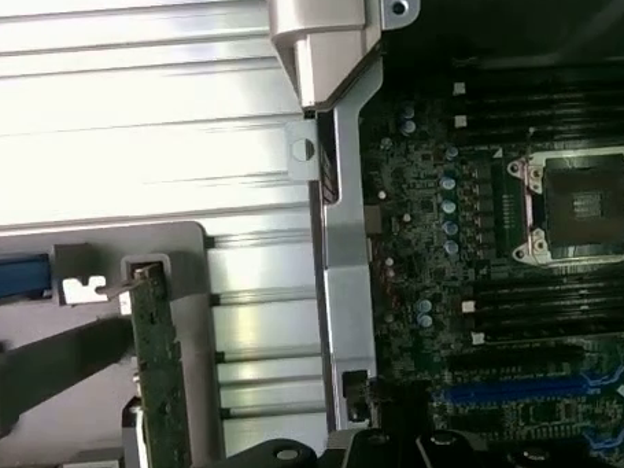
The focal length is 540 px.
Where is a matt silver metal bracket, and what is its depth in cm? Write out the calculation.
Location: (325, 29)
Endpoints: (270, 32), (380, 23)
Size in pixels = sqrt((380 - 270)^2 + (32 - 23)^2) = 110 px
Physical size: about 4.2 cm
Distance = focal length * physical size / size in pixels = 540 * 4.2 / 110 = 20.6 cm
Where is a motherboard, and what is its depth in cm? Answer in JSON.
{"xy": [584, 239], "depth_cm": 35.2}
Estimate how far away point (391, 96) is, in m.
0.348
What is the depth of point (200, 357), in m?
0.367
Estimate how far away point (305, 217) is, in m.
0.369
